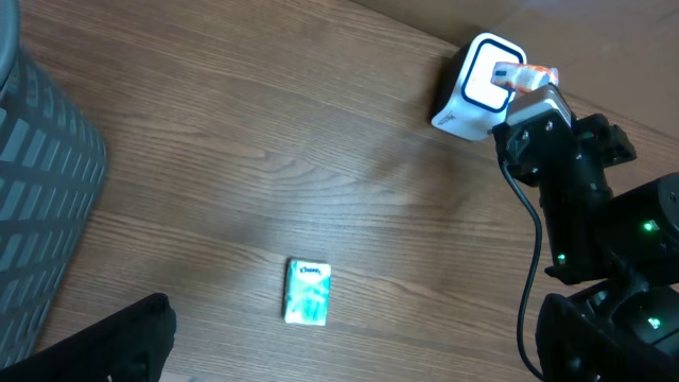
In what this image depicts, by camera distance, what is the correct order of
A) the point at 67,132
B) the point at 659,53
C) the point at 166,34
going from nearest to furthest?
the point at 67,132 < the point at 166,34 < the point at 659,53

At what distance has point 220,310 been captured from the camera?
41.6 centimetres

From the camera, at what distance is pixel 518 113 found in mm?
309

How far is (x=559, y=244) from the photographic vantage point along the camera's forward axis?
0.32 metres

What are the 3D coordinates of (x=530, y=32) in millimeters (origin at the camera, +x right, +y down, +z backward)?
(267, -226, -481)

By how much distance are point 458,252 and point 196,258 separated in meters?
0.36

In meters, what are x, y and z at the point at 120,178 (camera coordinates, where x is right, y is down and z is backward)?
(-0.260, -0.016, -0.402)

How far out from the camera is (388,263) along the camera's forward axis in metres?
0.48

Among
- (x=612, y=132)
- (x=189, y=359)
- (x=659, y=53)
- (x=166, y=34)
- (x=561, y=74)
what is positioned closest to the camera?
(x=612, y=132)

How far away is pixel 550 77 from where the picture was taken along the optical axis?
0.34 meters

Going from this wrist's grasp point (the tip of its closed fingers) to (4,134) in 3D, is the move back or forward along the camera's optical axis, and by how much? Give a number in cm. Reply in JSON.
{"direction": "forward", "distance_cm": 9.2}

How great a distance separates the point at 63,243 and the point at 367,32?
0.45m

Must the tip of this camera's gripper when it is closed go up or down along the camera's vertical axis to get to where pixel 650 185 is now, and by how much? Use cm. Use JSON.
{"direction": "up", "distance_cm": 3.9}

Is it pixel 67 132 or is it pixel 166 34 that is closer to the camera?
pixel 67 132

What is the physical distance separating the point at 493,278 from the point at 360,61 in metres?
0.38

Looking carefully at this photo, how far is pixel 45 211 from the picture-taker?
0.26 meters

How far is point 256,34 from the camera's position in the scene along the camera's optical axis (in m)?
0.46

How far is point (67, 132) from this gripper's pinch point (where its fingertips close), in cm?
27.9

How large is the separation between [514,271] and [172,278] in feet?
1.59

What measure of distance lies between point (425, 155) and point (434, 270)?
16.7 centimetres

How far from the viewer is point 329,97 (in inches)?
18.89

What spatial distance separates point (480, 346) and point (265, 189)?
38.3cm

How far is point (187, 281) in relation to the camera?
410 millimetres

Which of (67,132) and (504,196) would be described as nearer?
(67,132)

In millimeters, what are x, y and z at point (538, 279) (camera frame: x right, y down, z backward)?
(311, 138, -540)

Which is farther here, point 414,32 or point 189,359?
point 414,32

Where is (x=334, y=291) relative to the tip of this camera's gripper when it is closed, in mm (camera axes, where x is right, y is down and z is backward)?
(-8, 97, -359)
